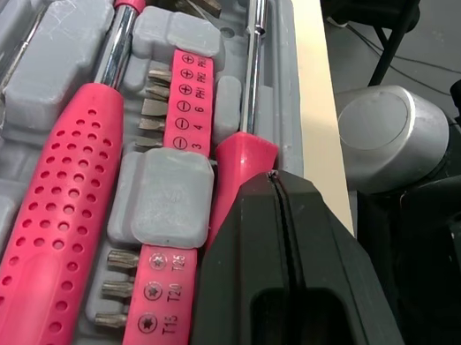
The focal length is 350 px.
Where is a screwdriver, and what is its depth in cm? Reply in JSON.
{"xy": [27, 327], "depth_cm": 7.9}
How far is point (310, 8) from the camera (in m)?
0.21
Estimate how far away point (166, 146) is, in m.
0.11
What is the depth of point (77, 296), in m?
0.09
